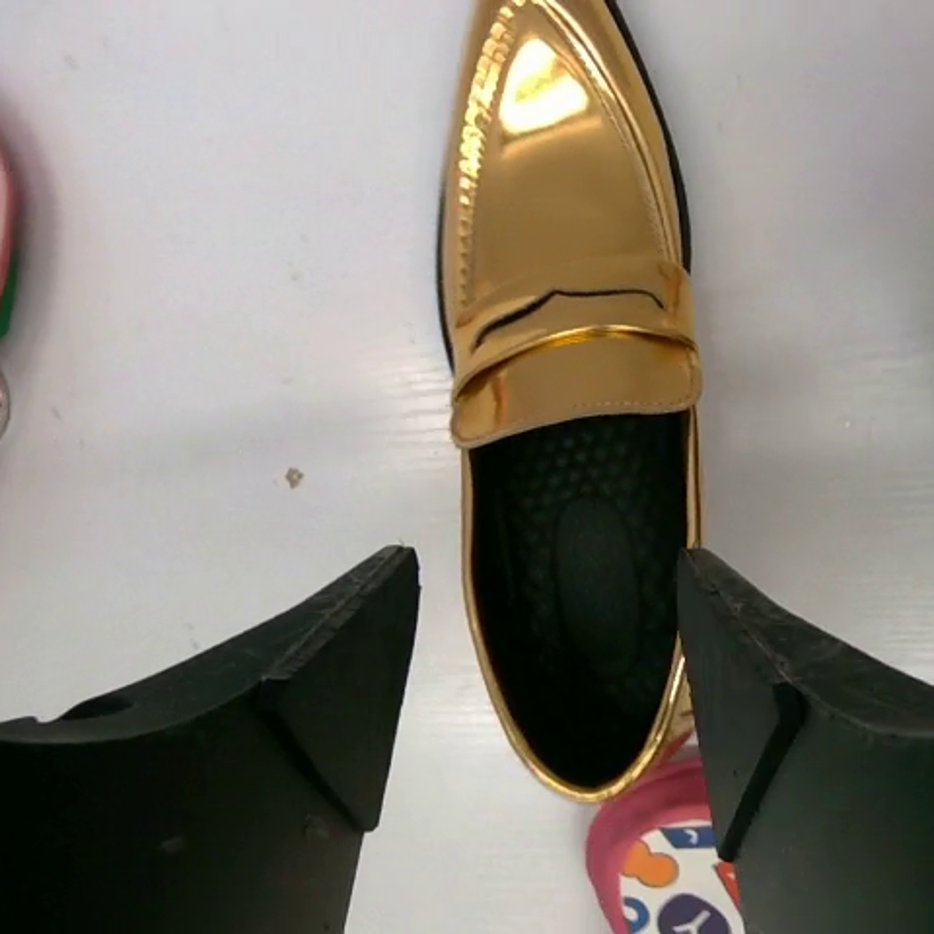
Query: Once the picture is rotated 180 degrees, which would have the larger top-origin y pixel value, the shiny gold loafer or the pink flip-flop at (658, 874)?
Result: The shiny gold loafer
Query: Working up from the photo's lower edge, would the shiny gold loafer be met later than the pink flip-flop?
Result: Yes
Query: If I push the pink flip-flop from its left side, will it move away from the centre or toward the centre of the photo?
Result: Away from the centre
Query: To move the pink flip-flop toward the middle of the image, do I slide it left or right?
Result: Left
